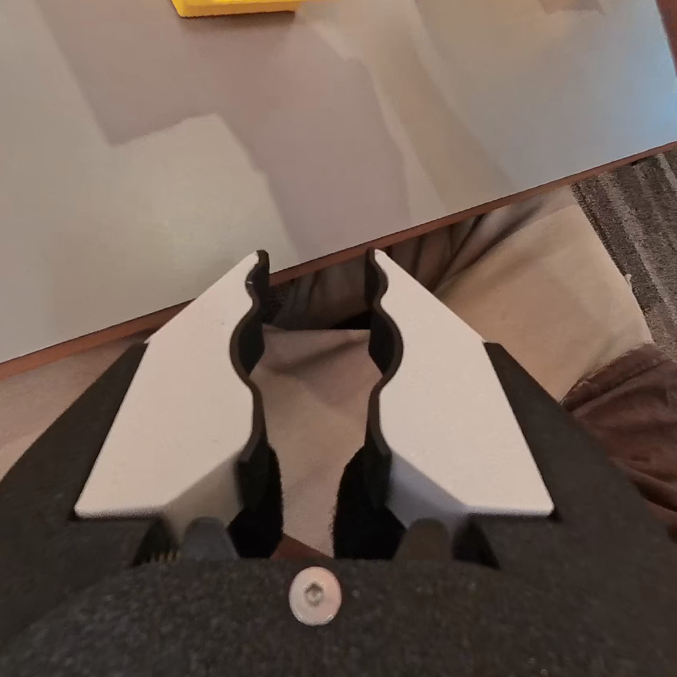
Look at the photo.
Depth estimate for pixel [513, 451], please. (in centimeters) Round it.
7 centimeters.
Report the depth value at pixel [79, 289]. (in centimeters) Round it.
17 centimeters.
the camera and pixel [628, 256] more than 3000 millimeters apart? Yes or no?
No.
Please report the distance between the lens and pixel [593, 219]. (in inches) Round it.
56 inches.
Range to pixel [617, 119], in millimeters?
392 millimeters.
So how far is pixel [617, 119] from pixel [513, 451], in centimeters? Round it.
45 centimeters.
